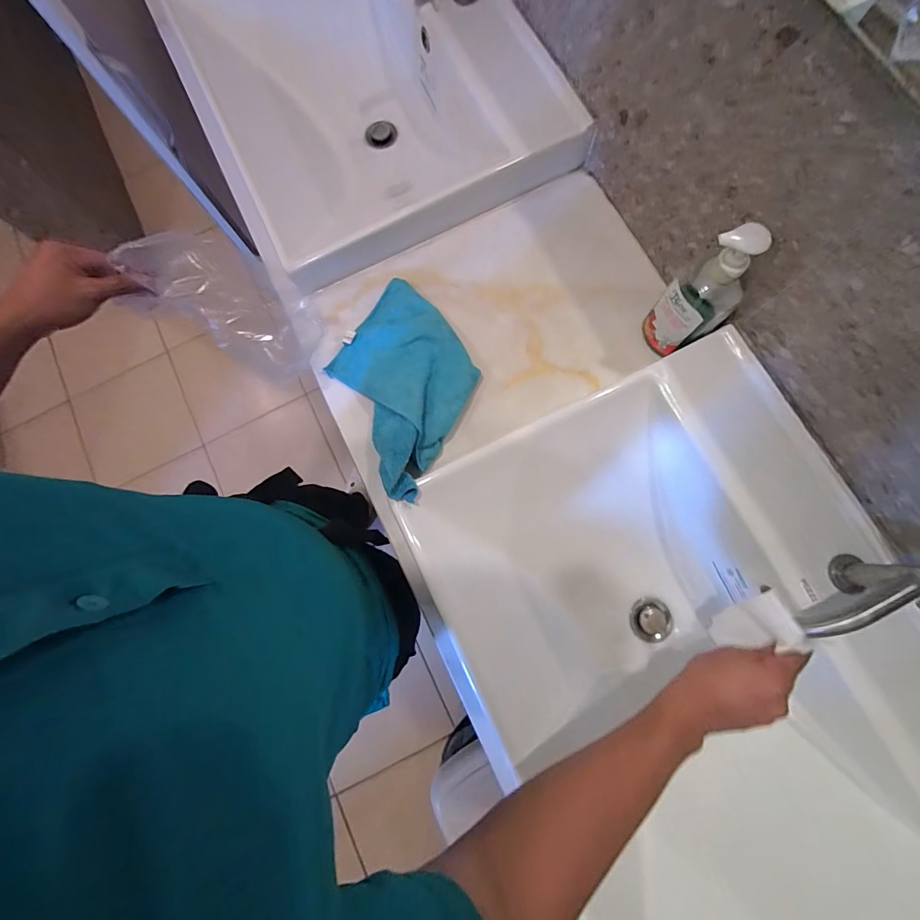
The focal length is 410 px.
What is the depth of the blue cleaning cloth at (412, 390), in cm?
54.7
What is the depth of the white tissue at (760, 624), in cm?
43.4
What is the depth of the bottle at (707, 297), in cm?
48.8
